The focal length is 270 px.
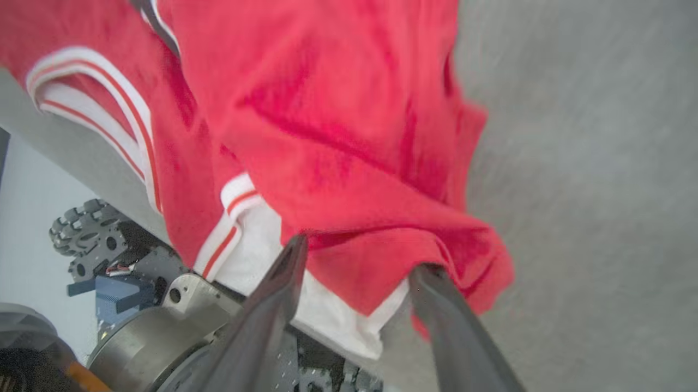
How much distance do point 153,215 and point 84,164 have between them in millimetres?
79

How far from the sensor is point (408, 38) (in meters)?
0.116

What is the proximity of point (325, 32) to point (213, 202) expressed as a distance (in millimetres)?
115

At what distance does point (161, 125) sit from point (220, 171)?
0.155 feet

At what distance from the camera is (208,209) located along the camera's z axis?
0.166 meters

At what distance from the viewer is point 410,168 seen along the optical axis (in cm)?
12.5

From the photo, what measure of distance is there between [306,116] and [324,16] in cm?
4.5

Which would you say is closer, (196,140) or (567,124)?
(567,124)

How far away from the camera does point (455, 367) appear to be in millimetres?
64

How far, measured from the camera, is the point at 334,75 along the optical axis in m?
0.124

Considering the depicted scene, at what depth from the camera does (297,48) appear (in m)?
0.123

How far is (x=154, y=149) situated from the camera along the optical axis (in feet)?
0.531

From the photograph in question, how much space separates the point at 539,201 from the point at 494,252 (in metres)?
0.034

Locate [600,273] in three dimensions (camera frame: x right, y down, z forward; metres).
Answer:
(0.119, 0.037, 0.121)

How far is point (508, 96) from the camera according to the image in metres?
0.122

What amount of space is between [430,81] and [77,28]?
23.2 centimetres

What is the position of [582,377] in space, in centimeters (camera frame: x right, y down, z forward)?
(11.9, 9.3, 12.9)

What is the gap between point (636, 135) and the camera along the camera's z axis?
0.367ft

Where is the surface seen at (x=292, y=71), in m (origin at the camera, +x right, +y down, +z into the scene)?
(-0.026, -0.058, 0.126)
